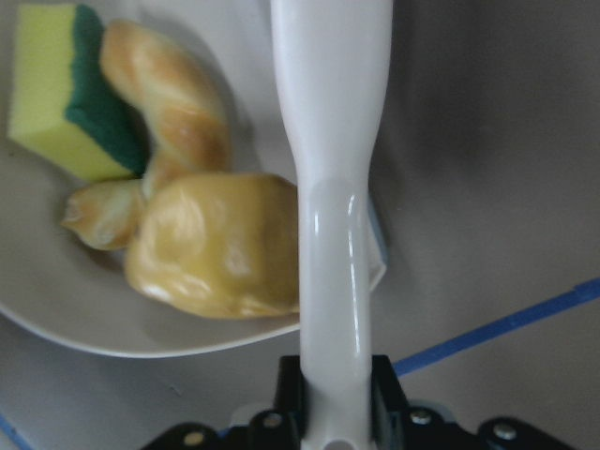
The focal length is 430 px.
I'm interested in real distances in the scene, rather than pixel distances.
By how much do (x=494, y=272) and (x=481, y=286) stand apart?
0.034 ft

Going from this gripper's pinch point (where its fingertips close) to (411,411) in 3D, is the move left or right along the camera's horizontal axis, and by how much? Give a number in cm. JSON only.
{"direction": "right", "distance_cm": 1.8}

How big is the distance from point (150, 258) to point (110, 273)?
0.079m

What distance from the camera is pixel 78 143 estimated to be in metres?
0.189

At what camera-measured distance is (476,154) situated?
20.8 cm

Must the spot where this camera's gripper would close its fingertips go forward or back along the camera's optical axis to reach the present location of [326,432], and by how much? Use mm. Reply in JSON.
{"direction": "back", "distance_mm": 26}

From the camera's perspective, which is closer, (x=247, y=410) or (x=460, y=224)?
(x=460, y=224)

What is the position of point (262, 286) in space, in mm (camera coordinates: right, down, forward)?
(-16, 24, 163)

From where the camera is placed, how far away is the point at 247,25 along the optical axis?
0.198 meters

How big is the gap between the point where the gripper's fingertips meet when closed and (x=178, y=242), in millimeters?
79

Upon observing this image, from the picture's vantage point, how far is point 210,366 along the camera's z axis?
0.273m

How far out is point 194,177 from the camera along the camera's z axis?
0.167 metres

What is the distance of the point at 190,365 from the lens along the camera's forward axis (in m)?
0.275

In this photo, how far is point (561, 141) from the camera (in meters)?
0.202

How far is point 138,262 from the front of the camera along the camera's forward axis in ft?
0.565

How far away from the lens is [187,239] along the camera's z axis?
0.533 feet

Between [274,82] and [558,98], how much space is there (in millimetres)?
130

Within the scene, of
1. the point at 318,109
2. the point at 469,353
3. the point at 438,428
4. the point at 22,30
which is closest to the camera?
the point at 438,428

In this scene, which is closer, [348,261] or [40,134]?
[348,261]

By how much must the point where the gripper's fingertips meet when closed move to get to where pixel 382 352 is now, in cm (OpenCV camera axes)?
(3.4, 1.5, 9.2)

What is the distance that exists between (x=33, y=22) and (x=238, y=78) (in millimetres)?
88

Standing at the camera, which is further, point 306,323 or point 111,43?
point 111,43

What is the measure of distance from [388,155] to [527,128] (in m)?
0.064

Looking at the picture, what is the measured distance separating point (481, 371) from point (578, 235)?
0.305 feet

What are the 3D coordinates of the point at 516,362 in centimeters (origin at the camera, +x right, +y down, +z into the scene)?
(11.9, 7.9, 24.4)

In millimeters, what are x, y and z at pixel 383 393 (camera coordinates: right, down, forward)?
(23, 51, 130)

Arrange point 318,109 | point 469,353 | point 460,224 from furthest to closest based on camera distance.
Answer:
point 469,353
point 460,224
point 318,109
